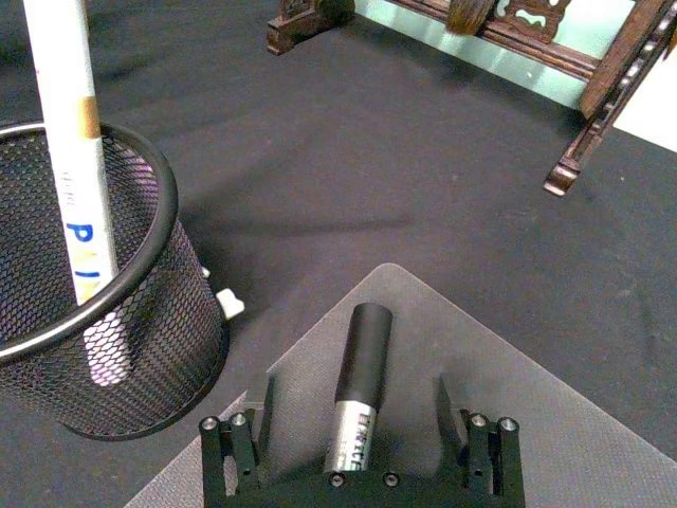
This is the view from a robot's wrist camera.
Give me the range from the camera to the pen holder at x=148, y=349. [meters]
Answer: 0.137 meters.
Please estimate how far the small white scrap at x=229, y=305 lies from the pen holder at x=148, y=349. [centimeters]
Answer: Close to 7.5 centimeters.
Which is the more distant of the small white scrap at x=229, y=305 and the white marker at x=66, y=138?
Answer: That's the small white scrap.
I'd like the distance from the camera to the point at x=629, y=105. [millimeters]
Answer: Estimated at 294 millimeters.
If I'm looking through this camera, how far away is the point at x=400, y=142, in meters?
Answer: Maybe 0.291 meters.
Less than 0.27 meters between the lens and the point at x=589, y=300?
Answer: yep
